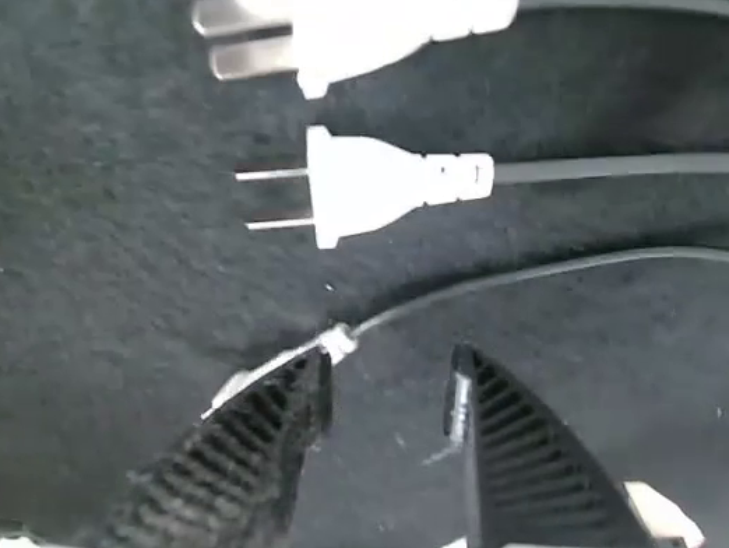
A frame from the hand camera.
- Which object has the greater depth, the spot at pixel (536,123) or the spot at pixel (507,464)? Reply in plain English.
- Of the spot at pixel (536,123) and the spot at pixel (507,464), the more remote from the camera is the spot at pixel (536,123).
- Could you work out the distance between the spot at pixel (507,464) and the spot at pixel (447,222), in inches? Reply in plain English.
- Between the spot at pixel (507,464) and the spot at pixel (447,222), the distance is 2.6 in.
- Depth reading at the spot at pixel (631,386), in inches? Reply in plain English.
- The distance between the lens and the spot at pixel (631,386) is 7.8 in.
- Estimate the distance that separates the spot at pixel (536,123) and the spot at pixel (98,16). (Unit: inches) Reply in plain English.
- The estimated distance from the spot at pixel (98,16) to the spot at pixel (536,123) is 3.3 in.
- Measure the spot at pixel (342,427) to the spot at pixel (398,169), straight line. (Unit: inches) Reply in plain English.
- Going straight from the spot at pixel (342,427) to the spot at pixel (398,169) covers 4.0 in.
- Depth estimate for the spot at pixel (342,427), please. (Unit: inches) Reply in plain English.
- The camera sees the spot at pixel (342,427) at a depth of 7.9 in.
